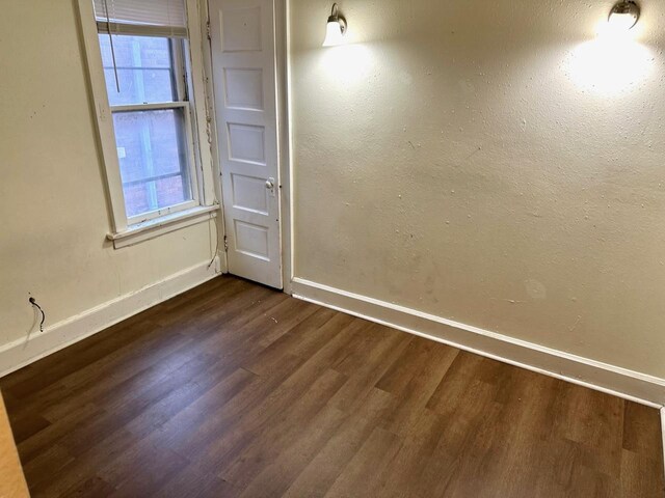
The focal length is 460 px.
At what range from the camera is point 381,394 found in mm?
2439

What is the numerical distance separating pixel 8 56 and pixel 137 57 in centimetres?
76

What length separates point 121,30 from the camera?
2688mm

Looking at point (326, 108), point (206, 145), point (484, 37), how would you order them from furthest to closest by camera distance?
point (206, 145)
point (326, 108)
point (484, 37)

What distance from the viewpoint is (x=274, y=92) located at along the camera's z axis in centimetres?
299

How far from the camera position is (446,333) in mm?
2885

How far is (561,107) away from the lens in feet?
7.23

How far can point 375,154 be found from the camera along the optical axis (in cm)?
279

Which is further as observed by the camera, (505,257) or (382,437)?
(505,257)

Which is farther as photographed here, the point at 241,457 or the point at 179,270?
the point at 179,270

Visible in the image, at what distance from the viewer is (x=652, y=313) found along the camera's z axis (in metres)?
2.29

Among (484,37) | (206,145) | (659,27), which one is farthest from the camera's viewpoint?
(206,145)

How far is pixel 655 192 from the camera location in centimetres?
212

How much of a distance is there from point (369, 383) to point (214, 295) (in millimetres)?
1496

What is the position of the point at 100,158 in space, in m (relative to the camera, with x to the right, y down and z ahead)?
(-1.38, -0.54, 2.74)

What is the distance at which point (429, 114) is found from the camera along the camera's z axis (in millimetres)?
2537

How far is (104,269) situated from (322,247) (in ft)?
4.68

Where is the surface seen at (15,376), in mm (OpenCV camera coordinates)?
(-1748, 701, 2529)

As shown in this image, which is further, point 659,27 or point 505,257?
point 505,257

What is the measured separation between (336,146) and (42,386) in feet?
7.05

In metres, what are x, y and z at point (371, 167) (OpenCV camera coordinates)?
(0.24, -0.50, 2.83)

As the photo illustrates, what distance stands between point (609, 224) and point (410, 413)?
1.36 metres

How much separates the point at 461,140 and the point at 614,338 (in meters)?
1.32
